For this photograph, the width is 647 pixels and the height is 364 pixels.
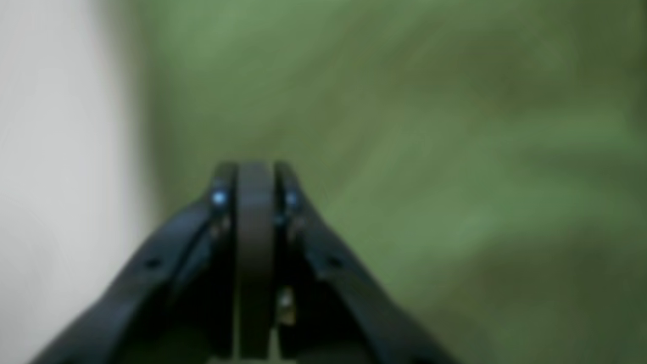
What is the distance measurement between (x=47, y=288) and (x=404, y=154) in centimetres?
15.5

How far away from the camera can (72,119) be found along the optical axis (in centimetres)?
16.5

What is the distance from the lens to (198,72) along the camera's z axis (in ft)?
0.607

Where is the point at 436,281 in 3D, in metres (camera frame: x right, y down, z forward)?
(0.045, 0.041, 0.195)

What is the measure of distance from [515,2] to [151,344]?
24.0 centimetres

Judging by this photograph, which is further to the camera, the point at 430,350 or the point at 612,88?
the point at 612,88

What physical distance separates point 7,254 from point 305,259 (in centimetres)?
12.7

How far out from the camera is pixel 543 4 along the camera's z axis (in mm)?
253

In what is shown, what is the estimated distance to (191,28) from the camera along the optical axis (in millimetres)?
187

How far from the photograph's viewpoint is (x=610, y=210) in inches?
8.97

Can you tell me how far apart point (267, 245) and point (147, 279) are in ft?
0.091

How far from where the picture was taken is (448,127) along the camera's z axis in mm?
222

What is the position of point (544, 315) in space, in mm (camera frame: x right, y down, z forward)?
(92, 57, 207)

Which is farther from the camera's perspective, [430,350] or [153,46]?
[153,46]

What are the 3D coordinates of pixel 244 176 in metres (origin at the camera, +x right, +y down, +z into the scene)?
(-0.019, -0.001, 0.108)

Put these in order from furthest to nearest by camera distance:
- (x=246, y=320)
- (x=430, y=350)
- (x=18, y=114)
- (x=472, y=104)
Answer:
(x=472, y=104) > (x=18, y=114) > (x=246, y=320) > (x=430, y=350)

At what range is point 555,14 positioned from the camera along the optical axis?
0.254 m

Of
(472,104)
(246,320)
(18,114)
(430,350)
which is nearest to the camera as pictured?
(430,350)

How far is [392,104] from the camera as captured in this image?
0.215m

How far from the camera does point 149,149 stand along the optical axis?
0.173m

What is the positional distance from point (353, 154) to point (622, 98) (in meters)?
0.150

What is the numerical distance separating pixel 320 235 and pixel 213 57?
0.122 m

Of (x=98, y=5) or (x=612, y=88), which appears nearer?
(x=98, y=5)
